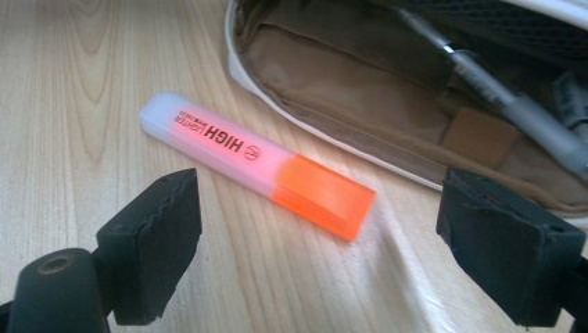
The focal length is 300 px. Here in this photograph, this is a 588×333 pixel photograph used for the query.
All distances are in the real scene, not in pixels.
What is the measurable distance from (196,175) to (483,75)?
0.469 feet

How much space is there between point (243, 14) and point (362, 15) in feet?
0.225

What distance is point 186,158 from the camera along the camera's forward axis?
153 millimetres

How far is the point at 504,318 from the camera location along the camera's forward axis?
118 mm

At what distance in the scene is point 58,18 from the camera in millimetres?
201

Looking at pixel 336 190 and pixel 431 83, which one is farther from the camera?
pixel 431 83

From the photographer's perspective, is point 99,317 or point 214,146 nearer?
point 99,317

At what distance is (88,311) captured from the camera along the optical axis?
50 mm

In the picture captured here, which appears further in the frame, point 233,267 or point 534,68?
point 534,68

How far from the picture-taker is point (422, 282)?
12.4cm

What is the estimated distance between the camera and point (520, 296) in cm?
6.5

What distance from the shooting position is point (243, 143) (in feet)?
0.458

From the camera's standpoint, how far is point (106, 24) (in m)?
0.197

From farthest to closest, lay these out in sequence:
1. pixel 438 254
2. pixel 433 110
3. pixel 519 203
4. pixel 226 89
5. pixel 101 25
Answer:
1. pixel 101 25
2. pixel 226 89
3. pixel 433 110
4. pixel 438 254
5. pixel 519 203

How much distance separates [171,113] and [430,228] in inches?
5.26

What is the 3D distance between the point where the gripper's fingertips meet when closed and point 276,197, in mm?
27

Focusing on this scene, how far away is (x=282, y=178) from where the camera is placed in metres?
0.132

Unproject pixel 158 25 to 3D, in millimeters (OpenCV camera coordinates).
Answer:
(-87, -91, 195)

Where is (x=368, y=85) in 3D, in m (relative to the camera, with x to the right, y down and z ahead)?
(0.039, -0.042, 0.157)

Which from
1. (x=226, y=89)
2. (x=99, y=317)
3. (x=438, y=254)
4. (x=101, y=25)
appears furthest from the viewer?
(x=101, y=25)

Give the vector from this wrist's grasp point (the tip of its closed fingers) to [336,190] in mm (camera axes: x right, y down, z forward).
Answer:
(9, 4, 16)

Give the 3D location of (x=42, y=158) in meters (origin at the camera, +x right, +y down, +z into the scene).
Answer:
(-0.130, -0.004, 0.155)

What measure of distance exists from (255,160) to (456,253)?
86mm

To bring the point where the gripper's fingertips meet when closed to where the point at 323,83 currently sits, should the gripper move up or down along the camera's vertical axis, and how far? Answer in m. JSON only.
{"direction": "up", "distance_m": 0.050}

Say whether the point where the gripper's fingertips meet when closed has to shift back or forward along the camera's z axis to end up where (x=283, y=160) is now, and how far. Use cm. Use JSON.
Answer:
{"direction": "forward", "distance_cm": 2.3}

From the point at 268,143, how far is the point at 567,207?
0.429 feet

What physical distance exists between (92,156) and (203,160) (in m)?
0.062
